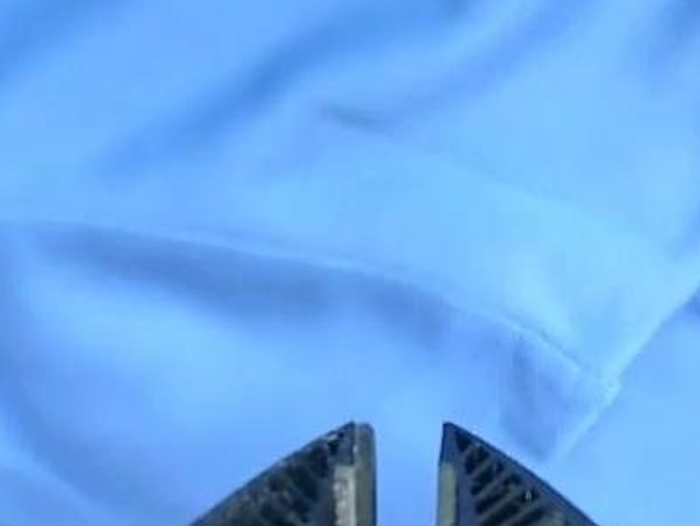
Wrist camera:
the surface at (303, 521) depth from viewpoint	10cm
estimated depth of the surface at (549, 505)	10cm
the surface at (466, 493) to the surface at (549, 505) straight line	1cm
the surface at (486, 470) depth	11cm
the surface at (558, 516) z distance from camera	10cm
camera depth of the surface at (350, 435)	12cm
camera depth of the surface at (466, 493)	11cm
